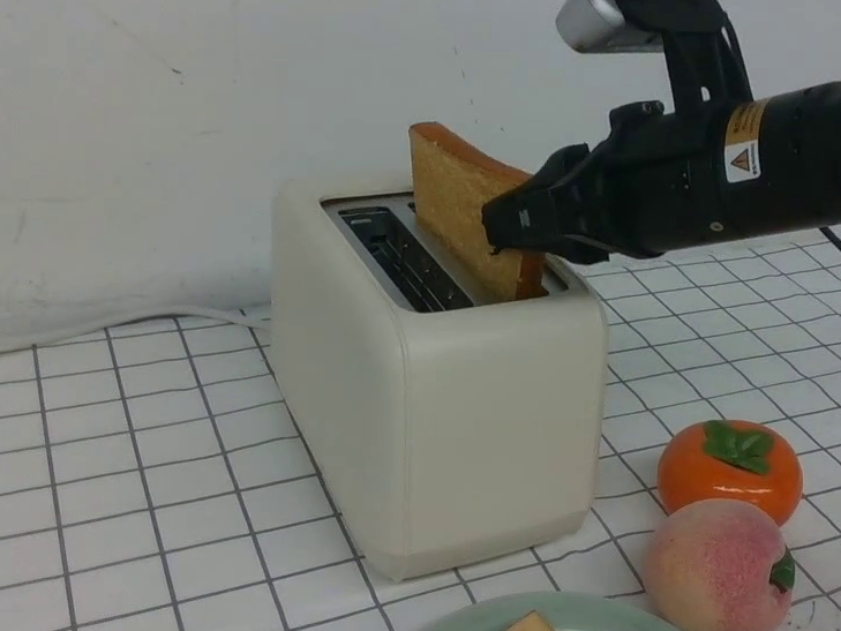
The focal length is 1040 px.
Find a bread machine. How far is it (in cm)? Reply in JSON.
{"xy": [441, 383], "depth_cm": 47.8}
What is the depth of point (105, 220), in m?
0.71
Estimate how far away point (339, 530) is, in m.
0.58
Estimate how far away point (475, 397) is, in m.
0.49
